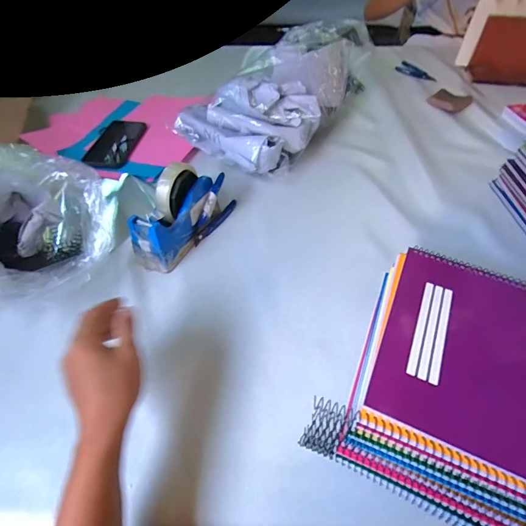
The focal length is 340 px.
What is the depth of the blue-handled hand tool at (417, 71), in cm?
98.5
